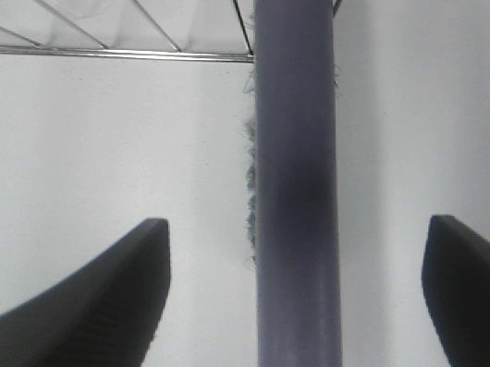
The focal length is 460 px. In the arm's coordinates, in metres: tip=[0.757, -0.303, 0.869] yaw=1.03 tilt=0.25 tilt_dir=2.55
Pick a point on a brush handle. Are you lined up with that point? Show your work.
Brush handle: at (299, 307)
Spot straight below the gripper: (291, 202)
Error right in the image ≈ 0.002 m
Error up in the image ≈ -0.035 m
Image right, in the arm's axes = (cos(yaw), sin(yaw)) = (cos(1.03), sin(1.03)) = (0.515, 0.857)
Image up, in the arm's axes = (-sin(yaw), cos(yaw)) = (-0.857, 0.515)
Move = error right * image right + error up * image up = 0.002 * (0.515, 0.857) + (-0.035) * (-0.857, 0.515) = (0.031, -0.016) m
Target = tip + move = (0.757, -0.303) + (0.031, -0.016) = (0.788, -0.319) m
Length of the move = sqrt(0.031^2 + (-0.016)^2) = 0.035 m
Lined up (within 0.02 m)? 0.035 >= 0.02, so no
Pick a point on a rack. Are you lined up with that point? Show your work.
Rack: at (35, 48)
Spot straight below the gripper: (291, 202)
Error right in the image ≈ -0.147 m
Error up in the image ≈ 0.060 m
Image right, in the arm's axes = (cos(yaw), sin(yaw)) = (cos(1.03), sin(1.03)) = (0.515, 0.857)
Image up, in the arm's axes = (-sin(yaw), cos(yaw)) = (-0.857, 0.515)
Move = error right * image right + error up * image up = -0.147 * (0.515, 0.857) + 0.060 * (-0.857, 0.515) = (-0.127, -0.095) m
Target = tip + move = (0.757, -0.303) + (-0.127, -0.095) = (0.630, -0.398) m
Length of the move = sqrt((-0.127)^2 + (-0.095)^2) = 0.159 m
Lined up (within 0.02 m)? 0.159 >= 0.02, so no
